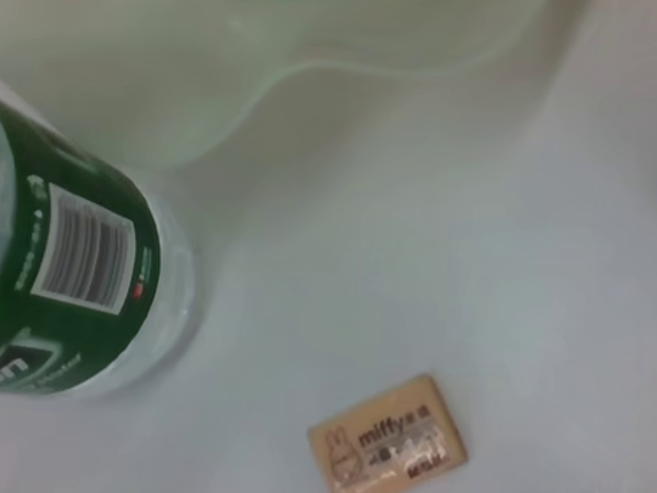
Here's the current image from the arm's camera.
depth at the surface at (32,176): 16 cm
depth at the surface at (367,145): 22 cm
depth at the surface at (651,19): 21 cm
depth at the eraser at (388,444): 20 cm
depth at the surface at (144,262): 19 cm
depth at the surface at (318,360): 21 cm
